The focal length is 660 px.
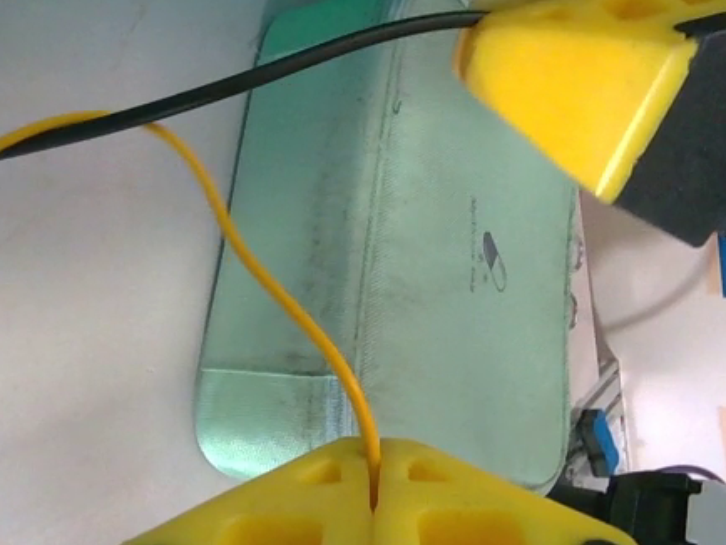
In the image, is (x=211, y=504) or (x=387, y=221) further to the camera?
(x=387, y=221)

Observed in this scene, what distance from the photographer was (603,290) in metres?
0.823

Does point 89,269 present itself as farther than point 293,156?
No

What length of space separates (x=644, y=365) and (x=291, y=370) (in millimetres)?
663

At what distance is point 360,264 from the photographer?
0.879 ft

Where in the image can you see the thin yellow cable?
(256, 268)

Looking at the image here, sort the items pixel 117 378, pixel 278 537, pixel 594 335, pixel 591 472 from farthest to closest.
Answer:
pixel 594 335
pixel 591 472
pixel 117 378
pixel 278 537

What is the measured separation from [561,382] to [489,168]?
6.02 inches

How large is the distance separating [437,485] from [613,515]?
1.604ft

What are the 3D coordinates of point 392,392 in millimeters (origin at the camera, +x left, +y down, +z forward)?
(-12, 49, 274)

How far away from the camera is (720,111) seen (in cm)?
11.5

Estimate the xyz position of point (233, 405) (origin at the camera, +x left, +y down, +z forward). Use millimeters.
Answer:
(55, 56, 284)

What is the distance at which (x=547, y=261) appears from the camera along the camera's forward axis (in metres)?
0.423

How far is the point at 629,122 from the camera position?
0.113 m

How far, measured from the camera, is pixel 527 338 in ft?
1.294

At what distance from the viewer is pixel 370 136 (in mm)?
278

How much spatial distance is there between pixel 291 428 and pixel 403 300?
70 mm

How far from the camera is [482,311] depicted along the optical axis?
34.6cm
